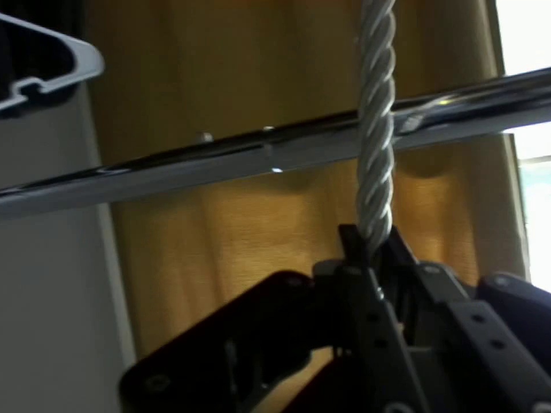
Operator: Report the depth value at the top rail at x=178, y=166. Answer in centimetres. No need to be exact. Number only.
Robot: 25
Operator: Report the depth value at pixel x=438, y=31. Answer in centimetres. No need to be exact. Number only.
Robot: 73
Operator: Report the depth value at pixel x=352, y=57. Answer in centimetres. No need to be exact. Number only.
Robot: 78
Operator: Report the depth value at pixel x=216, y=39. Answer in centimetres. No need to be exact. Number only.
Robot: 93
